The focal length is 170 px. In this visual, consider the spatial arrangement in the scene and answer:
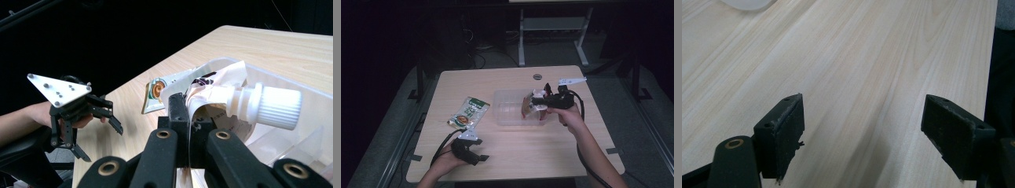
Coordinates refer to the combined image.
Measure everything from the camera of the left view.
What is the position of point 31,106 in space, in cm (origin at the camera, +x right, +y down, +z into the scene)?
(-28.8, 2.6, 36.3)

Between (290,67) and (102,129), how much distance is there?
0.436 metres

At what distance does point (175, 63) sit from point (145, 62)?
0.648 metres

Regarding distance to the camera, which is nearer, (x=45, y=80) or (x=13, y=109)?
(x=45, y=80)

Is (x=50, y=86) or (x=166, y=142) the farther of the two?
(x=50, y=86)

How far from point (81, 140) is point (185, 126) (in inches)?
16.71

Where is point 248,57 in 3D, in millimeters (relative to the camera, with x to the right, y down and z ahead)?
(198, -88, 410)

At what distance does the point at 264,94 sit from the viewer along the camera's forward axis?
83 millimetres

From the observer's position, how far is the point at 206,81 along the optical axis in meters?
0.108

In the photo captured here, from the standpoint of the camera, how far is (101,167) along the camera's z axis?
0.174 ft

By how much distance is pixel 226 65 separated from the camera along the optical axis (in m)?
0.275

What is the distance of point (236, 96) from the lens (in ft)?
0.282

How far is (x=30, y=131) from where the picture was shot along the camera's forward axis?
0.401 metres

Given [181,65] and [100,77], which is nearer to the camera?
[181,65]

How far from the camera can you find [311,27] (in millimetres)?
1052

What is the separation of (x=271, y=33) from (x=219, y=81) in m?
0.453

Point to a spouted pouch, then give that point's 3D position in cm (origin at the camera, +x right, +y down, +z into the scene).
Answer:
(220, 100), at (2.8, 0.3, 8.9)

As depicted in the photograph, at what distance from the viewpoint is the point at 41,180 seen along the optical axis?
1.519 feet
